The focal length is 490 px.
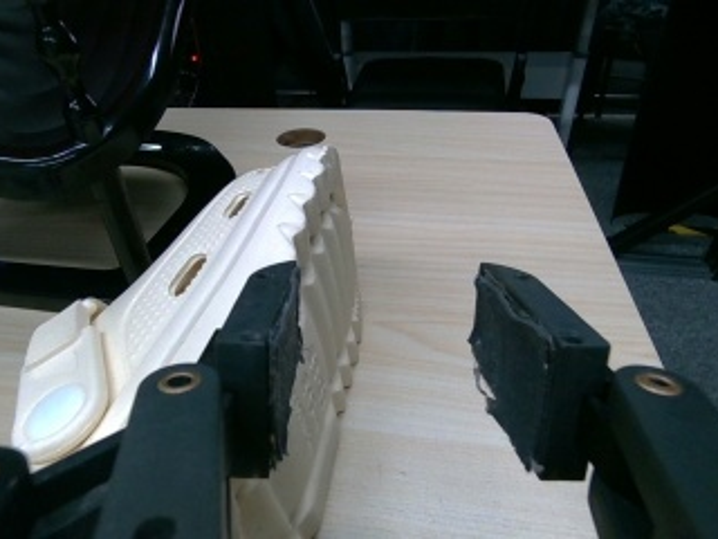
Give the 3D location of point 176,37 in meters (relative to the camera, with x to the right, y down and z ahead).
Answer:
(-0.100, -0.127, 0.262)

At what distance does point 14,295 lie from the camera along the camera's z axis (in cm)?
28.8

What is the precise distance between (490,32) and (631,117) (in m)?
0.971

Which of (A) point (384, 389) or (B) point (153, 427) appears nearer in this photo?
(B) point (153, 427)

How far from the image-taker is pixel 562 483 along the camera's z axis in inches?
7.79

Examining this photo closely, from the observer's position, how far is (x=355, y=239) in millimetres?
343

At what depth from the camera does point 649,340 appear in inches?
10.19

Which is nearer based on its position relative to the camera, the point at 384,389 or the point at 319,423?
the point at 319,423

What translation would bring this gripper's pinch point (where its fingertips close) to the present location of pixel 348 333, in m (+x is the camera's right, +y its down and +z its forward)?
(-0.010, 0.024, 0.120)

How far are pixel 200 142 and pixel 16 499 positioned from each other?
0.434 meters

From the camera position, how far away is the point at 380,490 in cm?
19.7

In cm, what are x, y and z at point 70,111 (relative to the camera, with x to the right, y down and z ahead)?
(-12.9, -7.1, 21.3)

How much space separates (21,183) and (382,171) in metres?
0.274

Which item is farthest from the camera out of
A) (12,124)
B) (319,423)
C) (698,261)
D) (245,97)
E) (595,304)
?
(245,97)

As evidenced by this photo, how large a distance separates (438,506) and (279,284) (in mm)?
142

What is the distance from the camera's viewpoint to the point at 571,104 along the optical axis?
5.343 ft

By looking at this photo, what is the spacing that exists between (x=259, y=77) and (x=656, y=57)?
4.298 ft

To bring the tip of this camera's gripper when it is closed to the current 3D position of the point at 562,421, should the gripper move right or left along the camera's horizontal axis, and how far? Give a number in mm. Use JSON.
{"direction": "right", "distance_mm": 25}

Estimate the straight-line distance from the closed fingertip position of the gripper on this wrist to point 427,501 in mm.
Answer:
120

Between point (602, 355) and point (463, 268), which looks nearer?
point (602, 355)

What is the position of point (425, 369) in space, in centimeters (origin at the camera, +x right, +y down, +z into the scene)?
(3.3, 5.0, 24.7)

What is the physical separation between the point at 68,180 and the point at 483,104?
1.123 meters

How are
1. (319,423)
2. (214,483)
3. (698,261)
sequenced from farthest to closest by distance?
(698,261)
(319,423)
(214,483)

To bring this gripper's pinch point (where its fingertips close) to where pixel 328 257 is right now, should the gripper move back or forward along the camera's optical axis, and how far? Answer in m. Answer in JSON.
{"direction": "forward", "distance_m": 0.081}

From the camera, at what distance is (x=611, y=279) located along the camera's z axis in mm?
300

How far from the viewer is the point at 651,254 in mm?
1335

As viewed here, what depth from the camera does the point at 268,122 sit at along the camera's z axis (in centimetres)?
52.7
